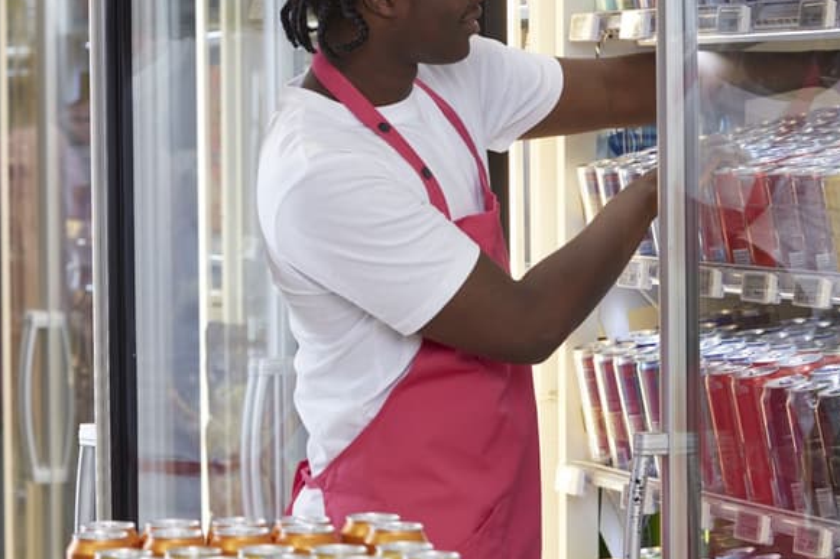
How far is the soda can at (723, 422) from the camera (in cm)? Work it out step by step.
Opposite edges: (718, 364), (733, 497)
Real size ≈ 21.2 cm
Size in pixels = sqrt((733 - 718)^2 + (497 - 364)^2) = 134 px
Focal length ≈ 1830 px
Depth = focal length * real size / size in pixels = 1830 * 21.2 / 134 = 289.5 cm
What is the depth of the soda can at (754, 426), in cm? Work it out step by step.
Opposite edges: (754, 364), (757, 503)
Real size ≈ 21.9 cm
Size in pixels = sqrt((757 - 754)^2 + (503 - 364)^2) = 139 px
Depth = focal length * real size / size in pixels = 1830 * 21.9 / 139 = 288.3 cm
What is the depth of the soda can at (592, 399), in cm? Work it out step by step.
Opposite edges: (583, 348), (600, 463)
Real size ≈ 22.4 cm
Size in pixels = sqrt((600 - 583)^2 + (463 - 348)^2) = 116 px
Depth = focal length * real size / size in pixels = 1830 * 22.4 / 116 = 353.4 cm
